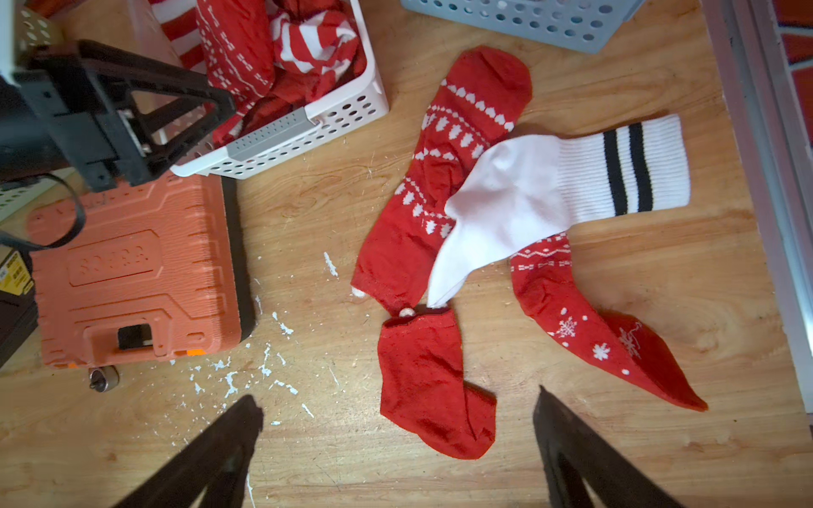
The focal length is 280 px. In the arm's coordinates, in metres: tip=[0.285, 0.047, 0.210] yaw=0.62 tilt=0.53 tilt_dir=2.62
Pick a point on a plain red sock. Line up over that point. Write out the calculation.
Plain red sock: at (422, 383)
Where the gripper would land: (445, 305)
Error right in the image ≈ -0.022 m
Error up in the image ≈ -0.073 m
Image right, in the arm's axes = (cos(yaw), sin(yaw)) = (cos(0.62), sin(0.62)) = (0.814, 0.581)
Image up, in the arm's axes = (-sin(yaw), cos(yaw)) = (-0.581, 0.814)
Move = error right · image right + error up · image up = -0.022 · (0.814, 0.581) + (-0.073) · (-0.581, 0.814) = (0.025, -0.072) m
New position = tip + move = (0.285, 0.047) + (0.025, -0.072) = (0.310, -0.025) m
Distance to move = √(0.025² + (-0.072)²) = 0.076 m
Lined up before moving (within 0.02 m)? 0.076 ≥ 0.02, so no
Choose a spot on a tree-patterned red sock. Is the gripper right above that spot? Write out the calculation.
Tree-patterned red sock: at (440, 168)
Where the gripper would land: (445, 305)
Error right in the image ≈ -0.003 m
Error up in the image ≈ 0.123 m
Image right, in the arm's axes = (cos(yaw), sin(yaw)) = (cos(0.62), sin(0.62)) = (0.814, 0.581)
Image up, in the arm's axes = (-sin(yaw), cos(yaw)) = (-0.581, 0.814)
Move = error right · image right + error up · image up = -0.003 · (0.814, 0.581) + 0.123 · (-0.581, 0.814) = (-0.074, 0.098) m
New position = tip + move = (0.285, 0.047) + (-0.074, 0.098) = (0.211, 0.145) m
Distance to move = √((-0.074)² + 0.098²) = 0.123 m
Lined up (within 0.02 m)? 0.123 ≥ 0.02, so no
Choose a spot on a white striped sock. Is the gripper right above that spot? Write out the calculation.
White striped sock: at (551, 185)
Where the gripper would land: (445, 305)
Error right in the image ≈ 0.092 m
Error up in the image ≈ 0.104 m
Image right, in the arm's axes = (cos(yaw), sin(yaw)) = (cos(0.62), sin(0.62)) = (0.814, 0.581)
Image up, in the arm's axes = (-sin(yaw), cos(yaw)) = (-0.581, 0.814)
Move = error right · image right + error up · image up = 0.092 · (0.814, 0.581) + 0.104 · (-0.581, 0.814) = (0.014, 0.138) m
New position = tip + move = (0.285, 0.047) + (0.014, 0.138) = (0.299, 0.185) m
Distance to move = √(0.014² + 0.138²) = 0.139 m
Lined up (within 0.02 m)? 0.139 ≥ 0.02, so no
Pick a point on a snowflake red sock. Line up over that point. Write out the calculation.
Snowflake red sock: at (585, 326)
Where the gripper would land: (445, 305)
Error right in the image ≈ 0.108 m
Error up in the image ≈ -0.003 m
Image right, in the arm's axes = (cos(yaw), sin(yaw)) = (cos(0.62), sin(0.62)) = (0.814, 0.581)
Image up, in the arm's axes = (-sin(yaw), cos(yaw)) = (-0.581, 0.814)
Move = error right · image right + error up · image up = 0.108 · (0.814, 0.581) + (-0.003) · (-0.581, 0.814) = (0.090, 0.060) m
New position = tip + move = (0.285, 0.047) + (0.090, 0.060) = (0.375, 0.107) m
Distance to move = √(0.090² + 0.060²) = 0.108 m
Lined up before moving (within 0.02 m)? 0.108 ≥ 0.02, so no
